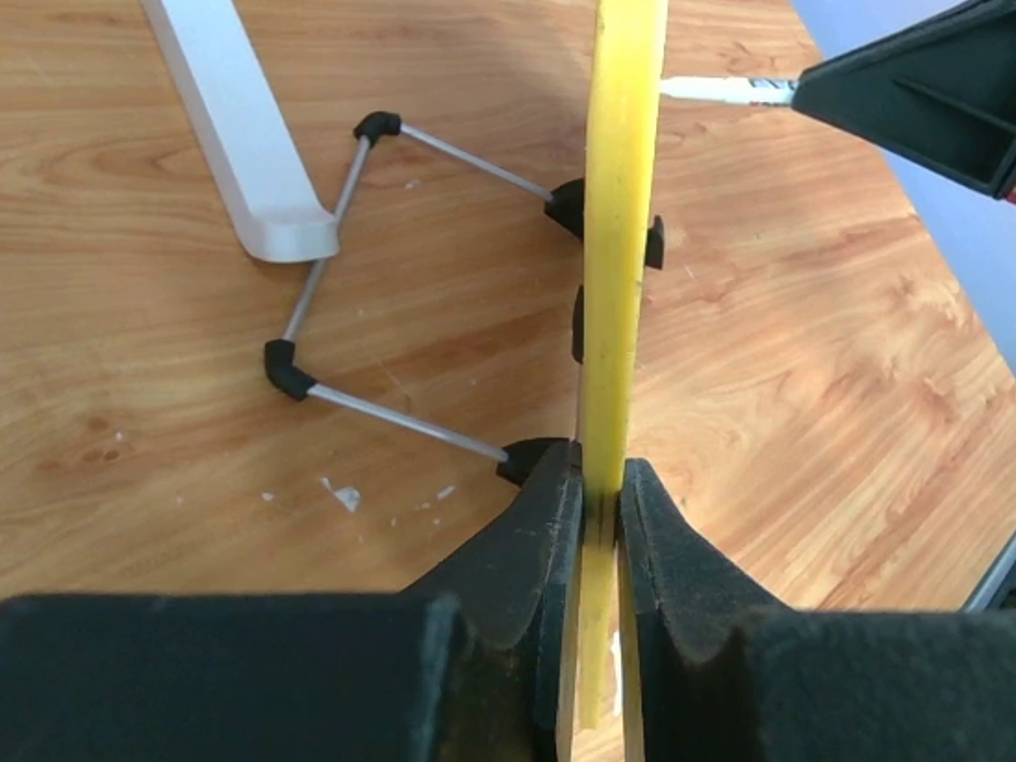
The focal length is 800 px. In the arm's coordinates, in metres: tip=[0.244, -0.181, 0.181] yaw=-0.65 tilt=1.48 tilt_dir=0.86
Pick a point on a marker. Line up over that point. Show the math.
Marker: pixel (723, 89)
Spot straight below the gripper: (308, 652)
Gap right in the image ≈ 0.073 m
Gap up in the image ≈ 0.193 m
Image right, in the arm's axes = (cos(yaw), sin(yaw)) = (cos(-0.65), sin(-0.65)) = (0.796, -0.605)
Image up, in the arm's axes = (-sin(yaw), cos(yaw)) = (0.605, 0.796)
Move = gap right × image right + gap up × image up = 0.073 × (0.796, -0.605) + 0.193 × (0.605, 0.796) = (0.175, 0.109) m
Goal = tip + move = (0.244, -0.181) + (0.175, 0.109) = (0.419, -0.072) m
Length of the move = √(0.175² + 0.109²) = 0.206 m
Lined up to begin with (within 0.02 m)? 0.206 ≥ 0.02, so no
